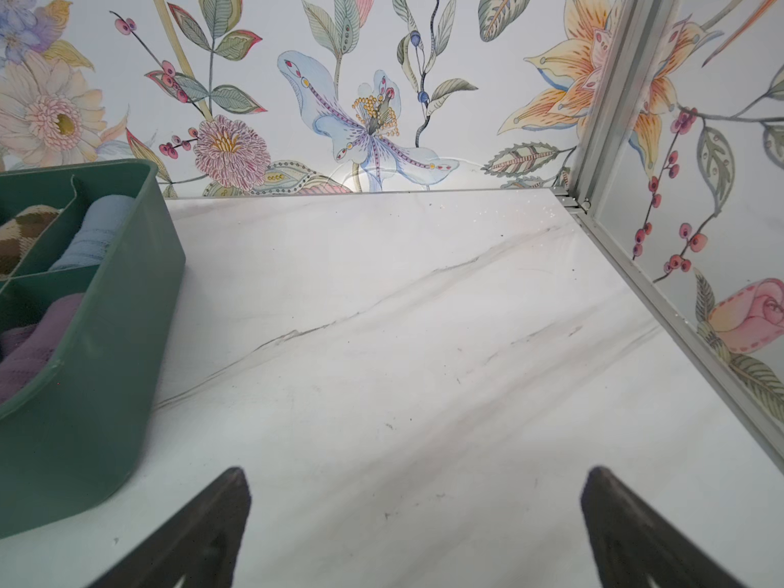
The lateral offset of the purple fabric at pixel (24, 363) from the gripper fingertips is 171 millimeters to the left.
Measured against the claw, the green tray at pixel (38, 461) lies left.
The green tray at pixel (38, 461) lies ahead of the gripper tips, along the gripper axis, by 35 millimeters.
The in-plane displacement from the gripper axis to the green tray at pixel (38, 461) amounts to 151 millimeters to the left and 34 millimeters down.
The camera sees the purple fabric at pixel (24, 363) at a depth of 152 millimeters.
